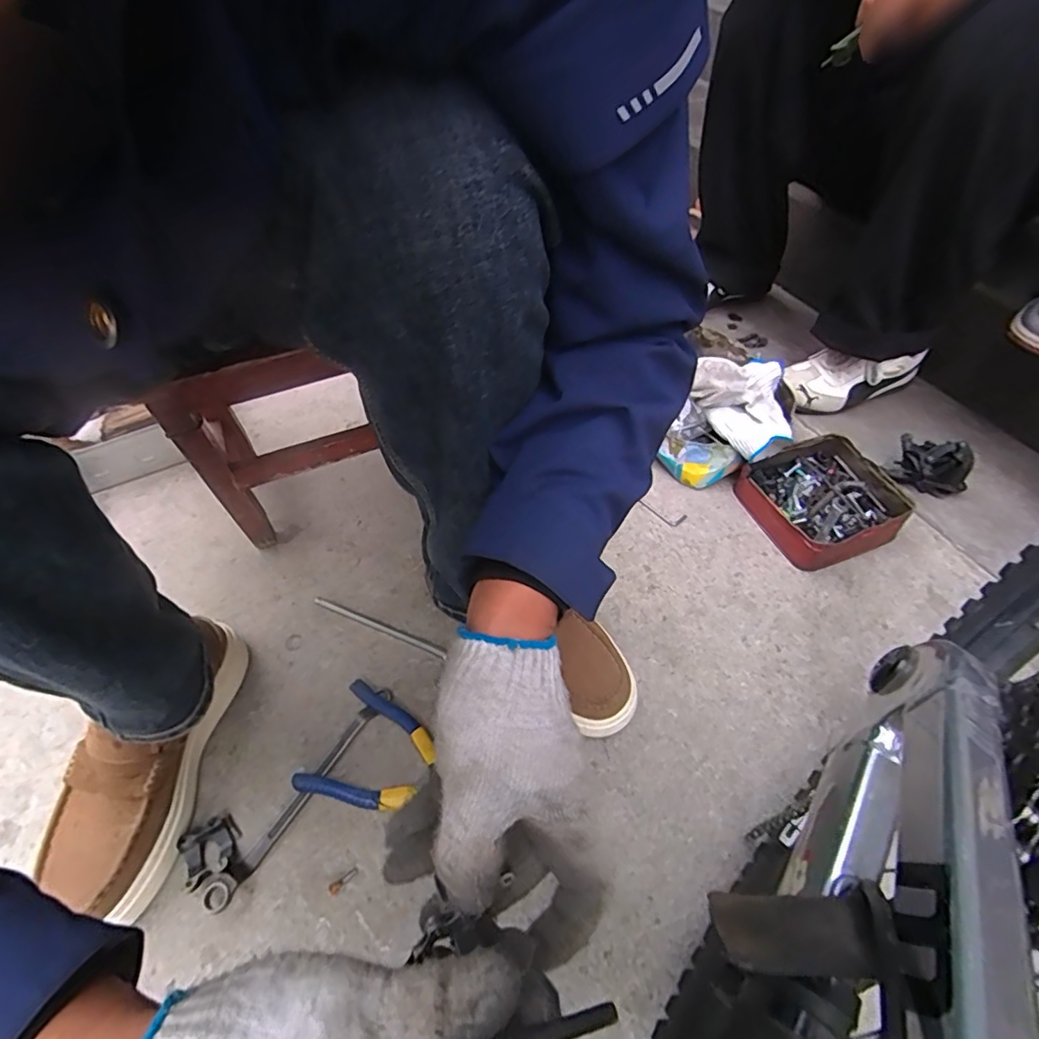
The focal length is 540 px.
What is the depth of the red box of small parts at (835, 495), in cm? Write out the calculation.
Edges: (783, 447), (870, 551)
True span ≈ 17.8 cm
Apparent span = √((870 - 783)² + (551 - 447)²) = 136 px
Depth = focal length × true span / apparent span = 540 × 17.8 / 136 = 70.7 cm
